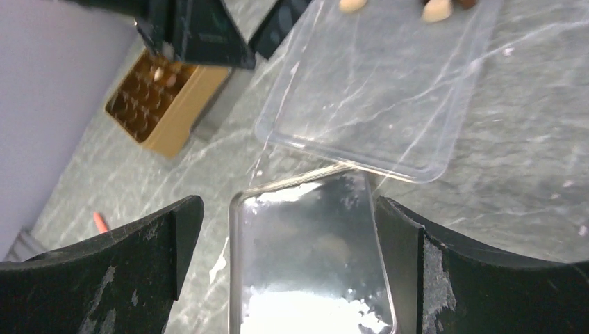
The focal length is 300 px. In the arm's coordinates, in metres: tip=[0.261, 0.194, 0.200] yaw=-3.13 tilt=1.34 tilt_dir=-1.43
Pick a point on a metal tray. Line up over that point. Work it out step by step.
Metal tray: at (310, 288)
Spot straight below the gripper: (380, 255)
Gap right in the image: about -0.077 m
Gap up in the image: about -0.029 m
Image right, in the arm's axes = (cos(yaw), sin(yaw)) = (cos(-3.13), sin(-3.13)) = (-1.000, -0.012)
Image up, in the arm's axes = (-sin(yaw), cos(yaw)) = (0.012, -1.000)
Move = gap right * image right + gap up * image up = -0.077 * (-1.000, -0.012) + (-0.029) * (0.012, -1.000) = (0.077, 0.030) m
Target = tip + move = (0.261, 0.194) + (0.077, 0.030) = (0.338, 0.224) m
Distance to move = sqrt(0.077^2 + 0.030^2) = 0.083 m
Lined up to begin with (within 0.02 m)? 0.083 >= 0.02, so no
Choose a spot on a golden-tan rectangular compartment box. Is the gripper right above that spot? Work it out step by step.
Golden-tan rectangular compartment box: at (166, 90)
Spot straight below the gripper: (380, 255)
Gap right in the image: about -0.305 m
Gap up in the image: about 0.272 m
Image right, in the arm's axes = (cos(yaw), sin(yaw)) = (cos(-3.13), sin(-3.13)) = (-1.000, -0.012)
Image up, in the arm's axes = (-sin(yaw), cos(yaw)) = (0.012, -1.000)
Move = gap right * image right + gap up * image up = -0.305 * (-1.000, -0.012) + 0.272 * (0.012, -1.000) = (0.308, -0.268) m
Target = tip + move = (0.261, 0.194) + (0.308, -0.268) = (0.569, -0.074) m
Distance to move = sqrt(0.308^2 + (-0.268)^2) = 0.408 m
Lined up (within 0.02 m)? 0.408 >= 0.02, so no
